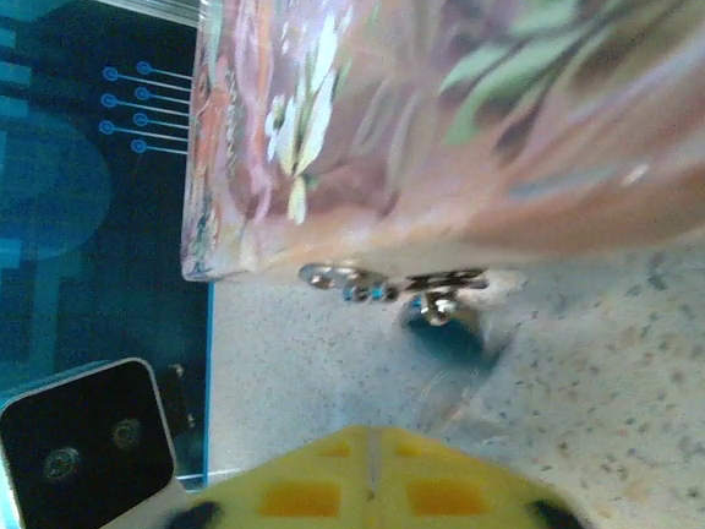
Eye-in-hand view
please estimate depth for the surface at column 45, row 185
Measure in inches. Tell me briefly.
=> It's 23.3 inches away.
Give me the range from the camera to the surface at column 178, row 172. Measure in inches. Tell me briefly.
=> The camera is 26.2 inches from the surface at column 178, row 172.
Given the surface at column 130, row 27 and the surface at column 278, row 267, return the one farther from the camera. Tell me briefly.
=> Probably the surface at column 130, row 27.
please estimate depth for the surface at column 329, row 375
Measure in inches. Tell me briefly.
=> The camera is 10.5 inches from the surface at column 329, row 375.
What depth would a depth sensor at the camera report for the surface at column 59, row 56 in inches? Tell me briefly.
=> Roughly 24.2 inches.
